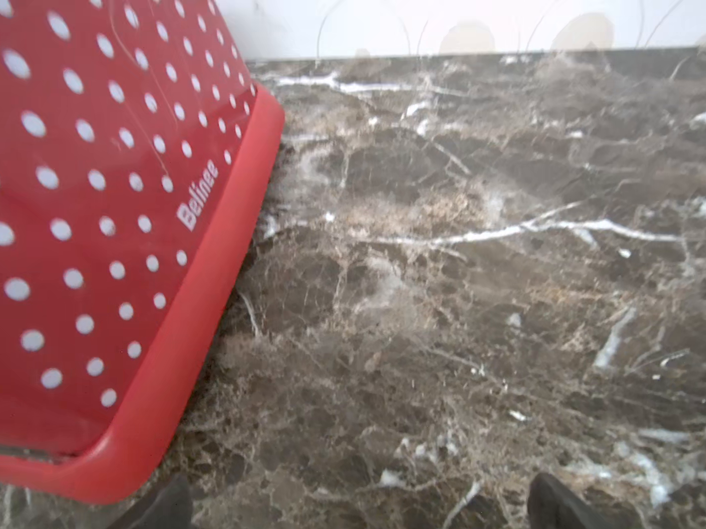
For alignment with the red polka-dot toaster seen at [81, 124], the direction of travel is left.
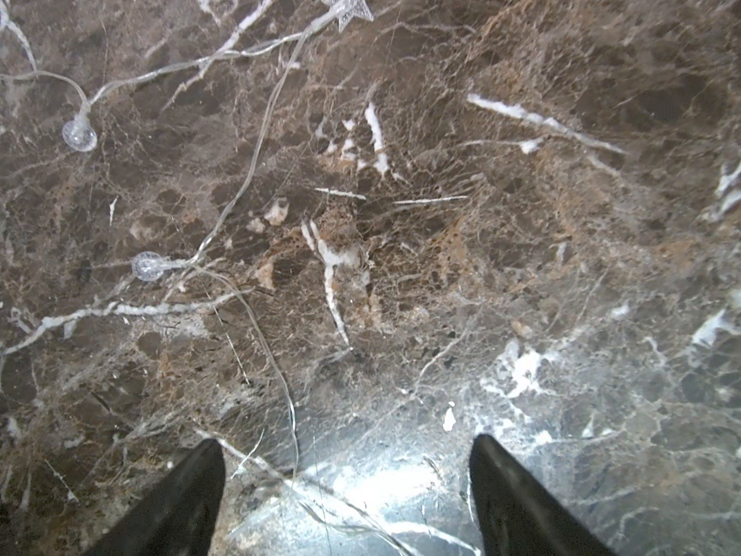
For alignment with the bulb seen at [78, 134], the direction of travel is left.
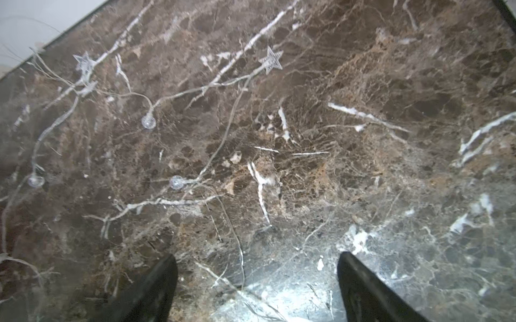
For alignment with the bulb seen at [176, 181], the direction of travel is left.
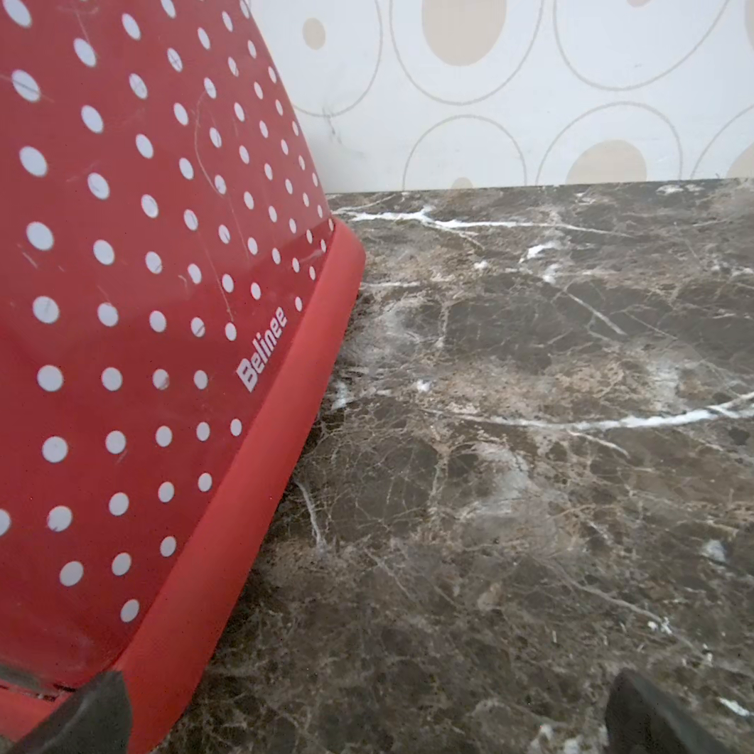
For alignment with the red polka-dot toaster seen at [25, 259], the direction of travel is left.
